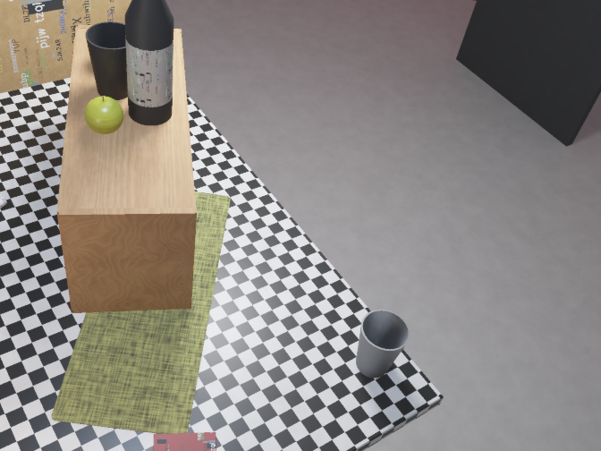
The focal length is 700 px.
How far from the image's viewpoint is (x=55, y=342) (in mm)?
1166

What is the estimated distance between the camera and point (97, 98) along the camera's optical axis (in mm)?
1145

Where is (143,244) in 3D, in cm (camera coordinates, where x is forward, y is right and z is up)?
(111.0, -25.0, -3.1)

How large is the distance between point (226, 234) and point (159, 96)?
0.34m

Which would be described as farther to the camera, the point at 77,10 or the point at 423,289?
the point at 423,289

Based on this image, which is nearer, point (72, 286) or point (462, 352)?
point (72, 286)

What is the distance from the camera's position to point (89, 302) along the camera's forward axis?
119.3cm

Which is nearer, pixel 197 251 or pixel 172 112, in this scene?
pixel 172 112

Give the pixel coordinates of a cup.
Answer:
[108, 59]

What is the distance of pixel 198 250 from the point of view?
4.428ft

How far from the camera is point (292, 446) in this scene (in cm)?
110.0

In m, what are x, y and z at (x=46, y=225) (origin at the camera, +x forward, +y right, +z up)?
(1.337, -0.489, -0.001)

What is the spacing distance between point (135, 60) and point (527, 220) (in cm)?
191.4

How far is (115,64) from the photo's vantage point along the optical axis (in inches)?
46.34

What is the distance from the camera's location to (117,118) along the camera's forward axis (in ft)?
3.76

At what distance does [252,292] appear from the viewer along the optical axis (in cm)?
130.1

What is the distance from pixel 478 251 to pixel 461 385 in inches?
22.86

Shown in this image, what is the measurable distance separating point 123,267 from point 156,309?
129mm
